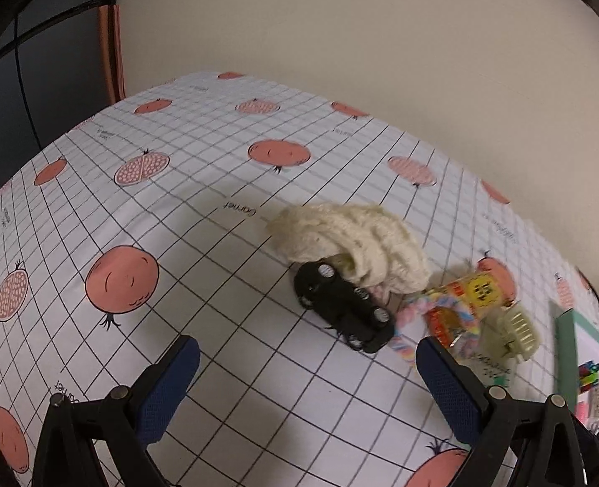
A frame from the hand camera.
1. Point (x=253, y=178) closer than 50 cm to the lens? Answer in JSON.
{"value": true}
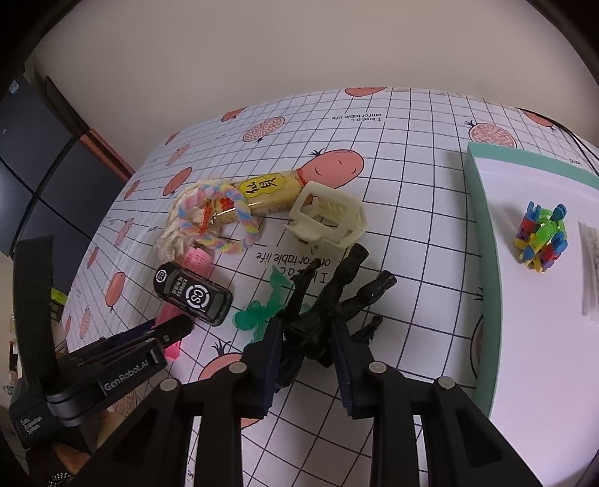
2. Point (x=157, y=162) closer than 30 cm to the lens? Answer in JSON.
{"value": false}
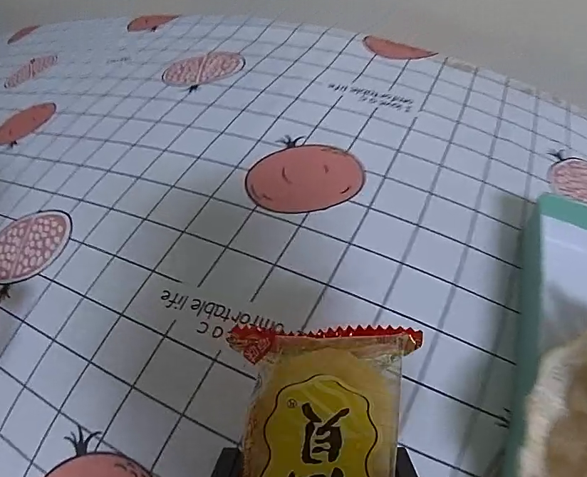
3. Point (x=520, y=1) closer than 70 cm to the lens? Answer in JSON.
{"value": true}
